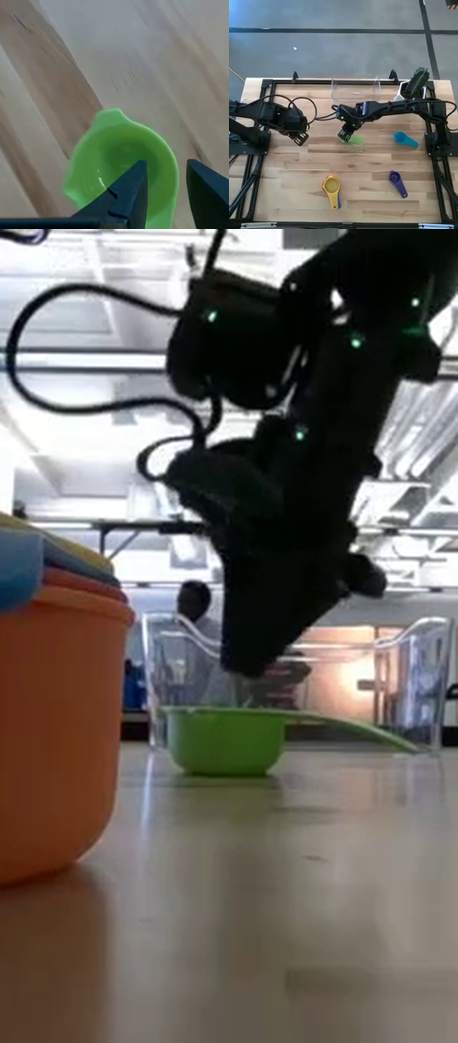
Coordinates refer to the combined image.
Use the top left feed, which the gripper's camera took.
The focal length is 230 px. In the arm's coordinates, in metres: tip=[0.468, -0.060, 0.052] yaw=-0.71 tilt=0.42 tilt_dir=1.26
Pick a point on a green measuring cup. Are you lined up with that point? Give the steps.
Green measuring cup: at (118, 161)
Going straight down, the gripper lands at: (177, 157)
Gap right in the picture ≈ -0.038 m
Gap up in the picture ≈ -0.001 m
Picture right, in the arm's axes = (cos(yaw), sin(yaw)) = (cos(-0.71), sin(-0.71)) = (0.758, -0.652)
Picture up, in the arm's axes = (-sin(yaw), cos(yaw)) = (0.652, 0.758)
Move = gap right × picture right + gap up × picture up = -0.038 × (0.758, -0.652) + (-0.001) × (0.652, 0.758) = (-0.029, 0.024) m
New position = tip + move = (0.468, -0.060) + (-0.029, 0.024) = (0.439, -0.036) m
Length of the move = √((-0.029)² + 0.024²) = 0.038 m
Lined up (within 0.02 m)? 0.038 ≥ 0.02, so no
